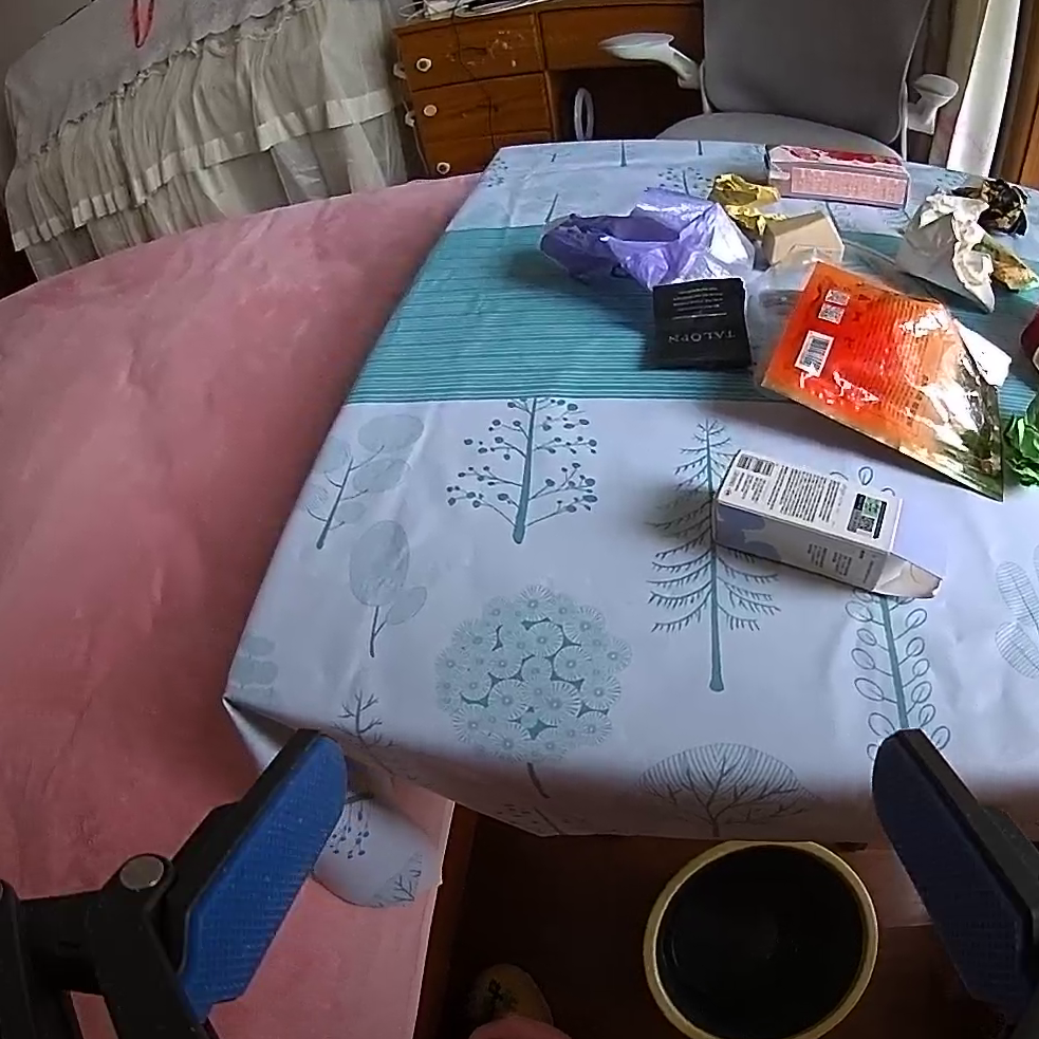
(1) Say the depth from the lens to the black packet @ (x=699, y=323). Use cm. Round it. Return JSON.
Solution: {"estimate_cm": 40}
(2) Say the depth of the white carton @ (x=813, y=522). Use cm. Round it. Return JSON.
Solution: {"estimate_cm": 28}
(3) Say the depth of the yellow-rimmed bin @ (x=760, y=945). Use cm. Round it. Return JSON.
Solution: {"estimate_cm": 70}
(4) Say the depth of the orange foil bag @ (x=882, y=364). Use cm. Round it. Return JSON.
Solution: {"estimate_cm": 34}
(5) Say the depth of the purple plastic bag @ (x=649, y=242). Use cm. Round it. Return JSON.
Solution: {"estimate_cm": 40}
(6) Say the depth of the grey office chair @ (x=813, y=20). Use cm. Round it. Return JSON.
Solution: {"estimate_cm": 89}
